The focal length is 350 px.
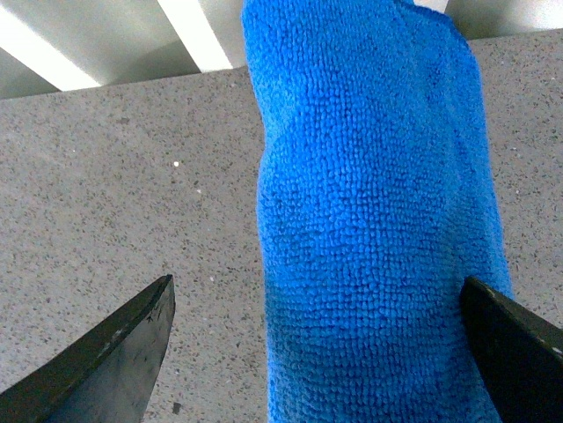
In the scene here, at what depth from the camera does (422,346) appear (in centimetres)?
8.3

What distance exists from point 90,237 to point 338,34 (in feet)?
0.893

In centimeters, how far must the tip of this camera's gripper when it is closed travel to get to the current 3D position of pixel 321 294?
1.8

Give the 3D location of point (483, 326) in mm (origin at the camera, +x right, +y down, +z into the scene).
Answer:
(52, 28, 89)

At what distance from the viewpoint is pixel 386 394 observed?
7.8 cm

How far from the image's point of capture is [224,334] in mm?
253

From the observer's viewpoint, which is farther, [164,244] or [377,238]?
[164,244]

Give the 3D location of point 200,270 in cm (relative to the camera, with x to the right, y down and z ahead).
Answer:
(-6.2, 4.1, 27.1)

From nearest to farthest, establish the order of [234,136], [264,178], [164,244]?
[264,178] < [164,244] < [234,136]

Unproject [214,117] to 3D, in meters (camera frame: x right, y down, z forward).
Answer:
(-0.060, -0.088, 0.312)

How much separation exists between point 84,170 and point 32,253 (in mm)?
83

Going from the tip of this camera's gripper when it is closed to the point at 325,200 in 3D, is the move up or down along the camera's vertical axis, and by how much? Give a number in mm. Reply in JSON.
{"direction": "up", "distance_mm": 25}

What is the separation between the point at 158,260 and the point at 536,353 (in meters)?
0.255

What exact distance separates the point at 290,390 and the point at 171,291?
4.3 centimetres

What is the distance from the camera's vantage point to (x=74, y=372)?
0.207 ft

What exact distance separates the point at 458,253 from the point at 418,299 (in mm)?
28

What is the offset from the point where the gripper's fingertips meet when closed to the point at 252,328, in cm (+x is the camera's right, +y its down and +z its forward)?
(-3.0, 5.8, 15.0)

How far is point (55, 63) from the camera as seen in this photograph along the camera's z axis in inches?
12.18

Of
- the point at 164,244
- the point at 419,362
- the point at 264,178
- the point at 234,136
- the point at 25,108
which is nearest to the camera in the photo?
the point at 419,362

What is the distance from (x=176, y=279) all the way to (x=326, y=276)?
8.30 inches

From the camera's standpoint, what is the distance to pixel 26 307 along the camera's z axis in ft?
0.936

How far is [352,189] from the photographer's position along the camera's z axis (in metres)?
0.088

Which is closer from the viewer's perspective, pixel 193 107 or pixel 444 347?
pixel 444 347

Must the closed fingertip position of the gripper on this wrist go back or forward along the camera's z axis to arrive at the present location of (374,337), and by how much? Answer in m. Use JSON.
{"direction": "back", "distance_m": 0.022}

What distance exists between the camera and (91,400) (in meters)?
0.064

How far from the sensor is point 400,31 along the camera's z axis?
0.119 m

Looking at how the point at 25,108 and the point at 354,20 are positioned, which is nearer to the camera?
the point at 354,20
